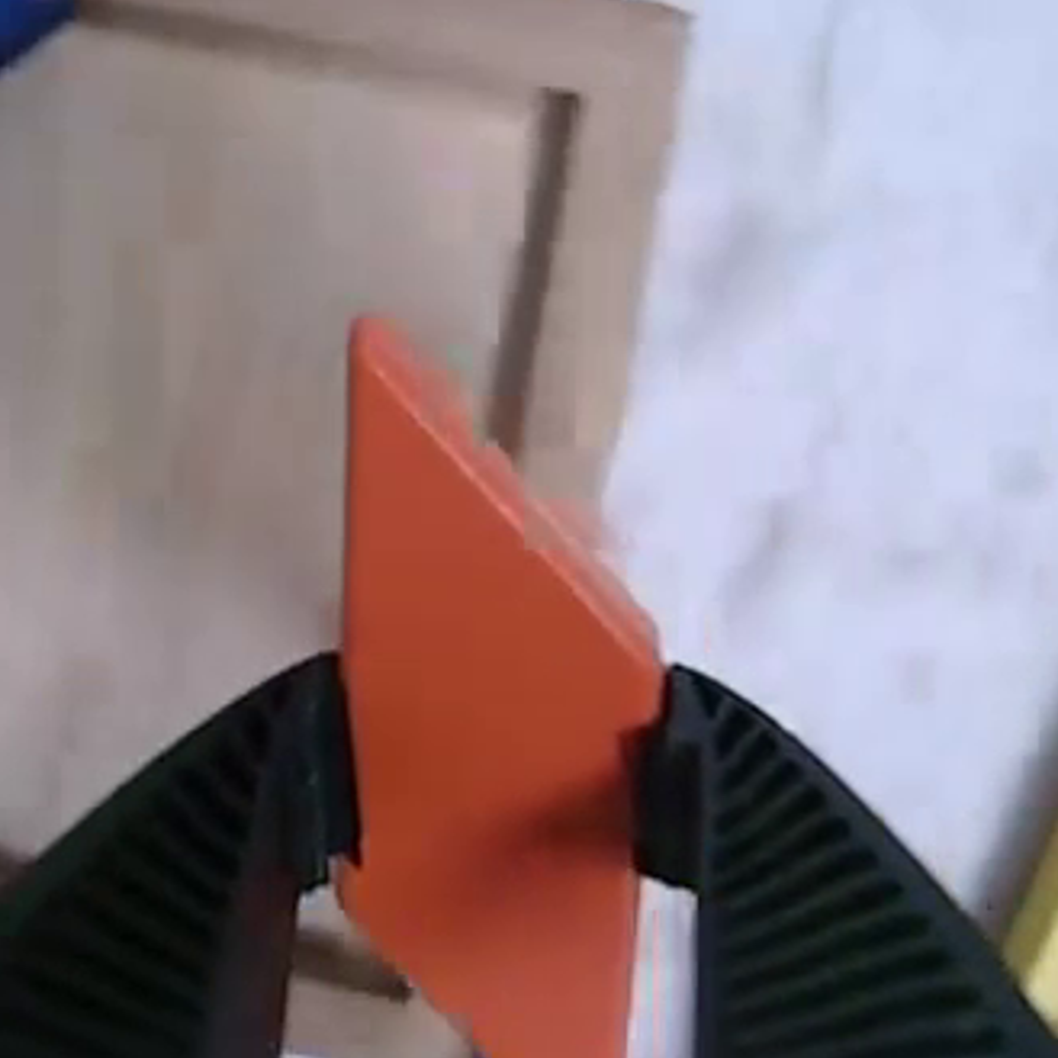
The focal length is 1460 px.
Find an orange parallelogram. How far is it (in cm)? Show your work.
Location: (480, 853)
Edges: (352, 738), (635, 747)
Size in pixels = sqrt((635 - 352)^2 + (747 - 738)^2) = 283 px
True size: about 2.5 cm
Distance = focal length * true size / size in pixels = 1460 * 2.5 / 283 = 12.9 cm
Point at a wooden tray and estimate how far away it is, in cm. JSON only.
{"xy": [625, 178], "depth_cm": 16.3}
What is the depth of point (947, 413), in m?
0.166
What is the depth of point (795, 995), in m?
0.089
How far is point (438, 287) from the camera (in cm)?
16.6
